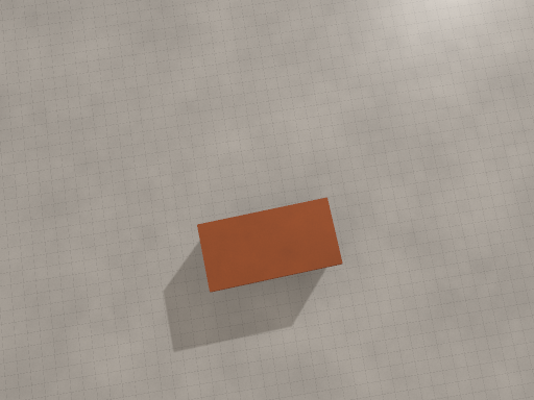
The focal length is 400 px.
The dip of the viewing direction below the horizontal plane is 83 deg.
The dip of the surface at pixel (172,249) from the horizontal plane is 0 deg.
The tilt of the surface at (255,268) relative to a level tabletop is 0 deg.
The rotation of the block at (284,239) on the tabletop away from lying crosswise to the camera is 12 deg.
